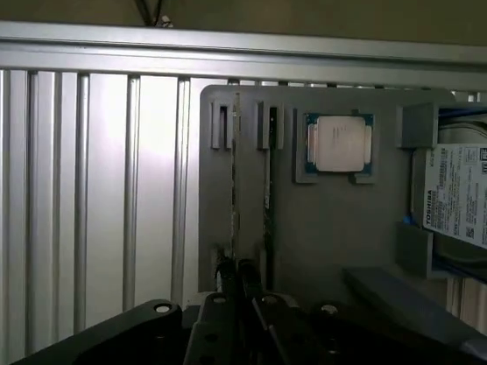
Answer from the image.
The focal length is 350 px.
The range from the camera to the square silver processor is 10.1 in.
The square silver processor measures 1.9 in across.
